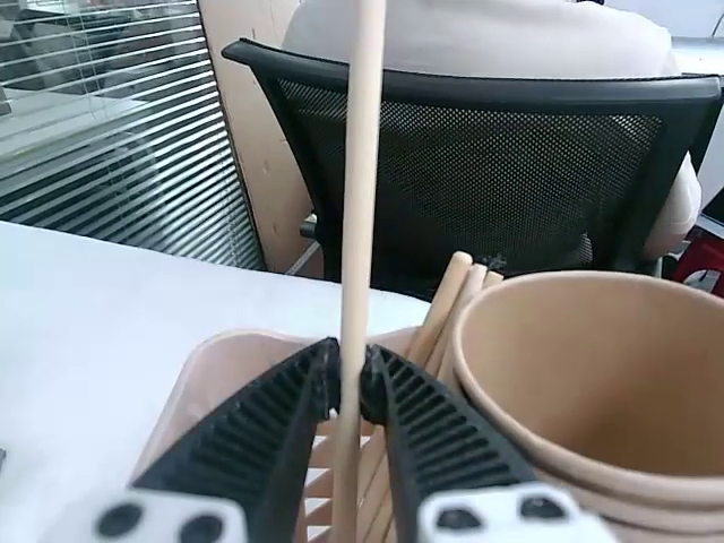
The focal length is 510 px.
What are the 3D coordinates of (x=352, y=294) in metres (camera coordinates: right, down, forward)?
(-0.001, 0.008, 0.130)

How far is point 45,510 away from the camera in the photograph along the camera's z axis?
302 mm

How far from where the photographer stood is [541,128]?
47.5 cm

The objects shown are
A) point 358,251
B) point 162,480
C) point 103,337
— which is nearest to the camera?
point 162,480

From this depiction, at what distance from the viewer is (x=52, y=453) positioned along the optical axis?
337 millimetres

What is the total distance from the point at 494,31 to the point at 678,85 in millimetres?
180

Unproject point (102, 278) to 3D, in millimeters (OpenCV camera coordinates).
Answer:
(-242, 14, 492)

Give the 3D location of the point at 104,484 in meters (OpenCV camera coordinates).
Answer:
(-0.154, 0.135, 0.315)

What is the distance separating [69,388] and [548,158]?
45.7 cm

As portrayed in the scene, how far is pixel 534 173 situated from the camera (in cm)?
51.5

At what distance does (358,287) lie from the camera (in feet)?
0.427

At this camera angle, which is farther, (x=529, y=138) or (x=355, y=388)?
(x=529, y=138)

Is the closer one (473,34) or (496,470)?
(496,470)

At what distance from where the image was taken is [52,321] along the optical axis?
1.464ft

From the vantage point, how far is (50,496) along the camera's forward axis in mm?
310

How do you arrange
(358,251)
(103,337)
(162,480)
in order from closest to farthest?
(162,480)
(358,251)
(103,337)

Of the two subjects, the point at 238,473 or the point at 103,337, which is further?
the point at 103,337

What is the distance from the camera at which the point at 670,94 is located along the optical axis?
1.340ft

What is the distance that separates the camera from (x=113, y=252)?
530 mm

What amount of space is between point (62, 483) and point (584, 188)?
49.9 centimetres

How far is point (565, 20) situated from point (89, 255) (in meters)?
0.527

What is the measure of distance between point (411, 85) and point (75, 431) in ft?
1.298

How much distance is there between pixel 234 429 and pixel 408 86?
17.42 inches
